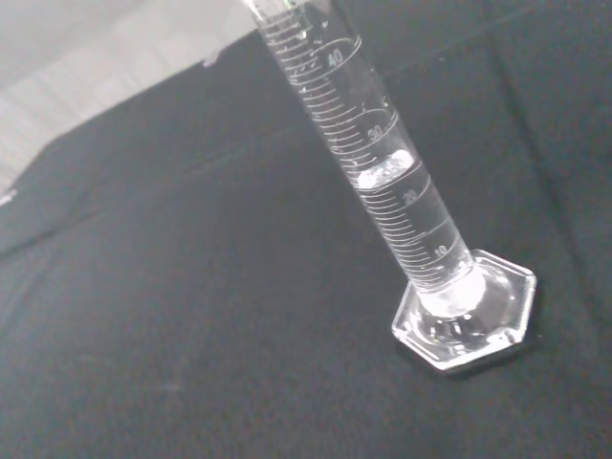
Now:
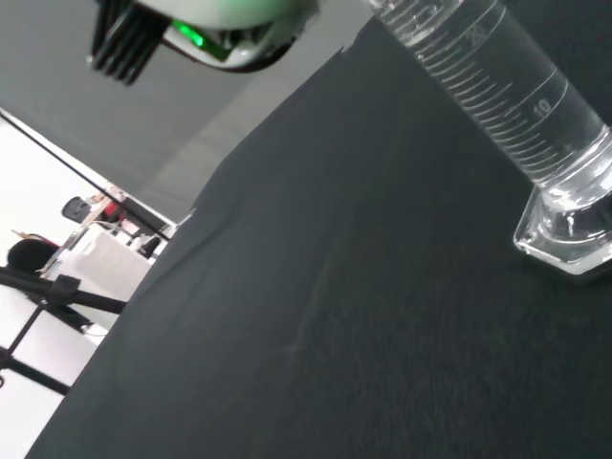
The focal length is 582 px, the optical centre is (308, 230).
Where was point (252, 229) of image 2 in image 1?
[105, 239]
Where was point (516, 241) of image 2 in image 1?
[394, 329]
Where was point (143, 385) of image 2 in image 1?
out of view
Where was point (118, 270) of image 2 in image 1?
out of view
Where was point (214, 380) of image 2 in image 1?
[74, 405]
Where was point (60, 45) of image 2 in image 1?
out of view
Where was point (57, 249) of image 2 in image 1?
out of view
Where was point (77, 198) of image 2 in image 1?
out of view
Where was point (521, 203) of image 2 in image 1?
[394, 292]
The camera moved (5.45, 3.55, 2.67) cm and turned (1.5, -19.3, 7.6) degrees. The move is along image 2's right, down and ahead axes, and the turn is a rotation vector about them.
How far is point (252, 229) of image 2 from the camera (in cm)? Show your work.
Match in image 1: (105, 239)
Lens distortion: small
Without the rotation = (105, 239) rotated by (-1.5, 19.3, -7.6) degrees = (312, 266)
Disparity in x = 312 - 252 = 60 px
Pixels from centre = 312 - 308 = 4 px
Depth = (focal length * move right - pixels from centre * move ahead) / disparity = (582 * 5.45 - 4 * 2.67) / 60 = (3171.9 - 10.68) / 60 = 3161.22 / 60 = 52.7 cm
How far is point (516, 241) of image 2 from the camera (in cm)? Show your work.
Match in image 1: (394, 329)
Lens distortion: small
Without the rotation = (394, 329) rotated by (-1.5, 19.3, -7.6) degrees = (630, 330)
Disparity in x = 630 - 516 = 114 px
Pixels from centre = 630 - 308 = 322 px
Depth = (focal length * move right - pixels from centre * move ahead) / disparity = (582 * 5.45 - 322 * 2.67) / 114 = (3171.9 - 859.74) / 114 = 2312.16 / 114 = 20.3 cm
